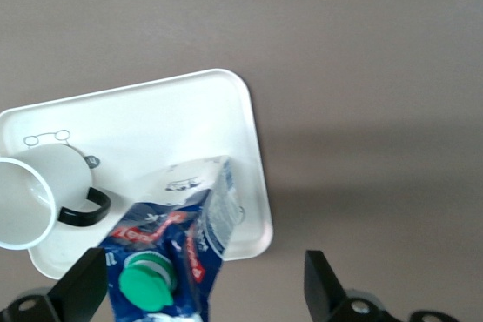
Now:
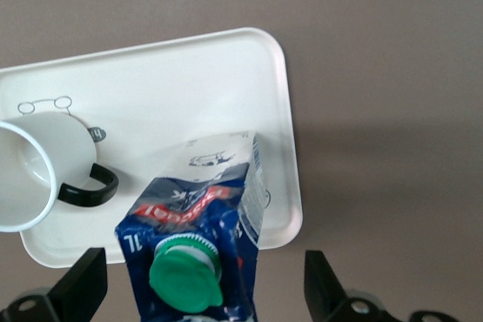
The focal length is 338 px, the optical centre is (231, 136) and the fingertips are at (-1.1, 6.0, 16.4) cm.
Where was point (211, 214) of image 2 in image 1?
[166, 235]
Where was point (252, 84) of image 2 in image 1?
[223, 116]
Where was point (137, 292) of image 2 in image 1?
[111, 296]
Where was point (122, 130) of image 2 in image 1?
[113, 157]
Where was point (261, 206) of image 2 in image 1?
[232, 222]
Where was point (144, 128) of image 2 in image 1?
[133, 155]
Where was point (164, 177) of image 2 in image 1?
[142, 201]
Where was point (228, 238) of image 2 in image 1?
[178, 254]
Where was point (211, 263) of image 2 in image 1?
[166, 274]
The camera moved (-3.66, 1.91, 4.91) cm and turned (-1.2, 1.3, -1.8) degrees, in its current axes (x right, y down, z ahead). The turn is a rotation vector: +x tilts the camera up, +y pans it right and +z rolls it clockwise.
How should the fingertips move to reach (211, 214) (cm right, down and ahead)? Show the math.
Match in image 1: (166, 235)
Lens distortion: small
Without the rotation = (166, 235) rotated by (1.2, -1.3, 1.8) degrees = (155, 226)
Disparity in x = 155 - 211 = -56 px
Pixels from centre = 155 - 231 = -76 px
Depth = (focal length · move right - pixels from centre · move ahead) / disparity = (338 · (-3.66) - (-76) · 4.91) / (-56) = (-1237.08 - (-373.16)) / (-56) = -863.92 / (-56) = 15.4 cm
Right of the camera = (x - centre x) · depth / focal length = (211 - 231) · 15.4 / 338 = -0.9 cm
Down from the camera = (y - centre y) · depth / focal length = (214 - 136) · 15.4 / 338 = 3.6 cm
Offset = (right, down, depth) - fingertips = (-0.9, 3.6, 15.4) - (-1.1, 6.0, 16.4) = (0.2, -2.4, -1.0) cm
Would the fingertips close on that exact spot? no
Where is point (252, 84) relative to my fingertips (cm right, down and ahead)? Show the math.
Match in image 1: (223, 116)
Lens distortion: small
Without the rotation = (223, 116) rotated by (1.2, -1.3, 1.8) degrees = (216, 109)
Disparity in x = 216 - 252 = -36 px
Pixels from centre = 216 - 231 = -15 px
Depth = (focal length · move right - pixels from centre · move ahead) / disparity = (338 · (-3.66) - (-15) · 4.91) / (-36) = (-1237.08 - (-73.65)) / (-36) = -1163.43 / (-36) = 32.3 cm
Right of the camera = (x - centre x) · depth / focal length = (252 - 231) · 32.3 / 338 = 2.0 cm
Down from the camera = (y - centre y) · depth / focal length = (84 - 136) · 32.3 / 338 = -5.0 cm
Offset = (right, down, depth) - fingertips = (2.0, -5.0, 32.3) - (-1.1, 6.0, 16.4) = (3.1, -11.0, 15.9) cm
Would the fingertips close on that exact spot? no
